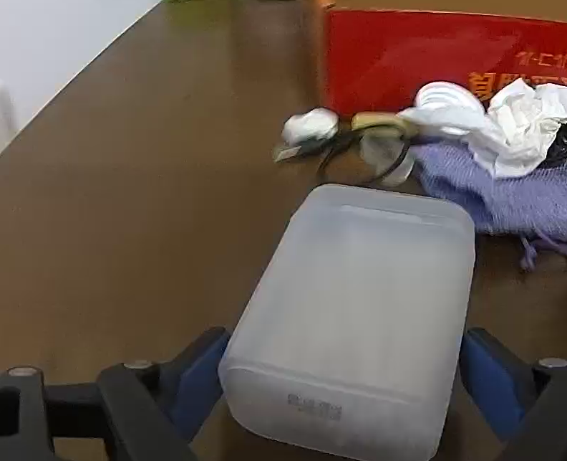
How long would a straight line from point 566,448 to point 416,363 be, in metres? Round it. Number only.

0.06

what depth is point 117,257 at
Report lengths in metres. Round it. Number only.

0.23

If I'm looking through this camera, how far away is point 351,301, in metres? Round it. Number only.

0.14

